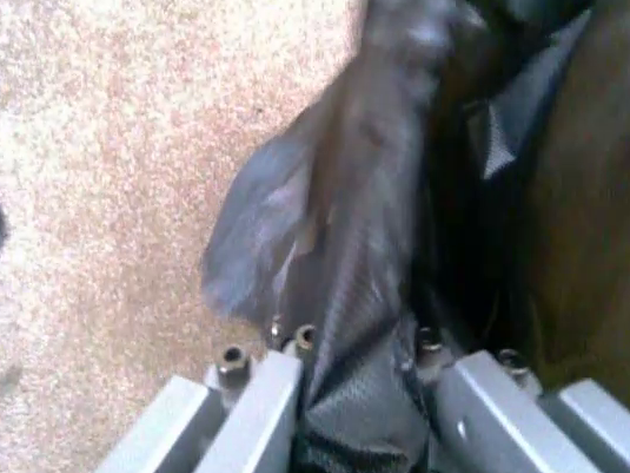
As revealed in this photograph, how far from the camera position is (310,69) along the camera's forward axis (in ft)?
1.237

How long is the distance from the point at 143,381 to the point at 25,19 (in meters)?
0.254

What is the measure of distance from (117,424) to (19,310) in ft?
0.329

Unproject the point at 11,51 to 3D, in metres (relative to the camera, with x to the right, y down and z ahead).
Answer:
(-0.257, -0.117, 0.321)

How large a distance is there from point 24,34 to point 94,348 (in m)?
0.212

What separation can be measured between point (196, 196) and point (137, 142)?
0.203 feet

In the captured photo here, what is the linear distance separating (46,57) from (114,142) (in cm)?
8.0

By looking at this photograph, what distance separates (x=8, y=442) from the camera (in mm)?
275

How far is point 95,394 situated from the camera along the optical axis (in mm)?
291

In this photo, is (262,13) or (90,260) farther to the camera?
(262,13)

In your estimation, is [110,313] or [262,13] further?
[262,13]

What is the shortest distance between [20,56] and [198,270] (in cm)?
20.4

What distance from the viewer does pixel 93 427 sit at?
0.942 ft

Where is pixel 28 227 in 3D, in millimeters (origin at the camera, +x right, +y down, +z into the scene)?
(-229, -6, 302)

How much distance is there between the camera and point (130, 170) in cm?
32.6

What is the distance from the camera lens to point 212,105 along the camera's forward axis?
351mm

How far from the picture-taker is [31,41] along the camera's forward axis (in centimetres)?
32.6

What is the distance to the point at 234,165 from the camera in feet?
1.128

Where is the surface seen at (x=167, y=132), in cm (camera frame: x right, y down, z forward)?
(-13.0, -6.8, 33.8)

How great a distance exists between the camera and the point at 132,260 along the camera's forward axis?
1.027 feet
